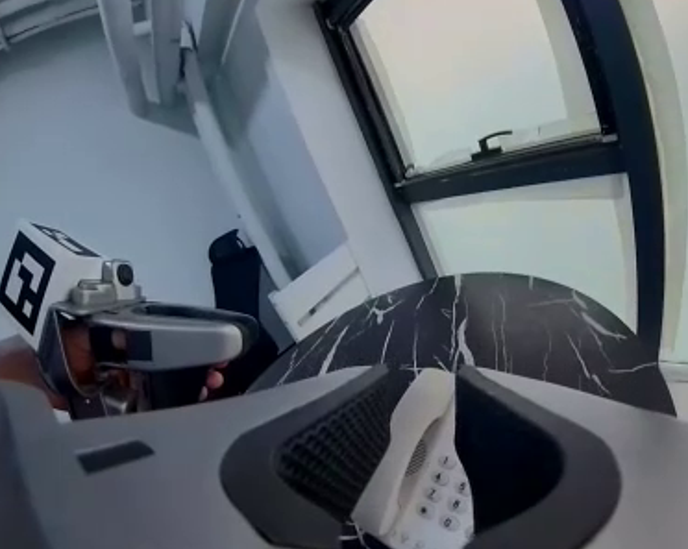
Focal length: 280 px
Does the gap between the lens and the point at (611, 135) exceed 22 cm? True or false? True
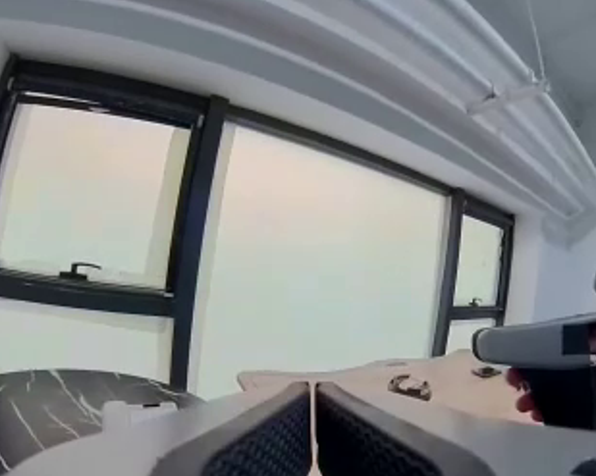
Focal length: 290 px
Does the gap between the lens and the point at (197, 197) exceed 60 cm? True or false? True
